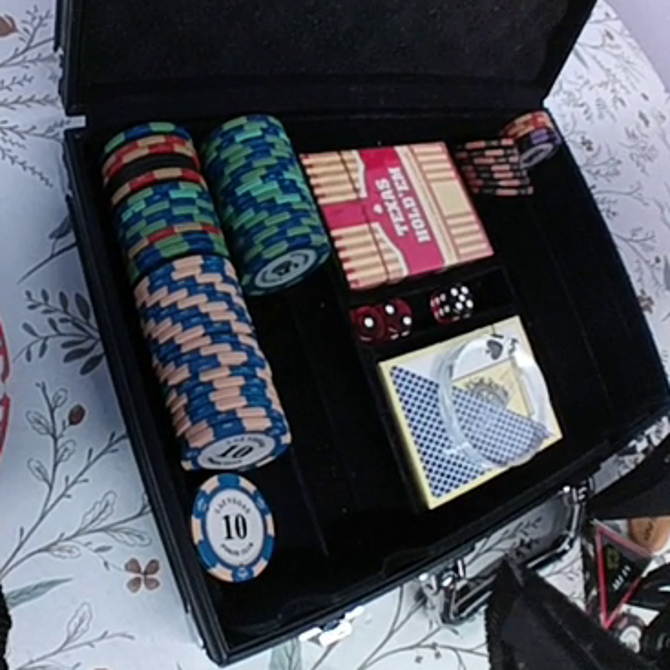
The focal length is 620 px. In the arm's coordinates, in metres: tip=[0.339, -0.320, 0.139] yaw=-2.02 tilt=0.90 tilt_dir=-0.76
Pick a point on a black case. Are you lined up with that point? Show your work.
Black case: at (393, 2)
Spot straight below the gripper: (117, 568)
Gap right in the image ≈ 0.093 m
Gap up in the image ≈ 0.236 m
Image right, in the arm's axes = (cos(yaw), sin(yaw)) = (cos(-2.02), sin(-2.02)) = (-0.434, -0.901)
Image up, in the arm's axes = (-sin(yaw), cos(yaw)) = (0.901, -0.434)
Move = gap right * image right + gap up * image up = 0.093 * (-0.434, -0.901) + 0.236 * (0.901, -0.434) = (0.172, -0.186) m
Goal = tip + move = (0.339, -0.320) + (0.172, -0.186) = (0.511, -0.506) m
Length of the move = sqrt(0.172^2 + (-0.186)^2) = 0.253 m
Lined up (within 0.02 m)? 0.253 >= 0.02, so no
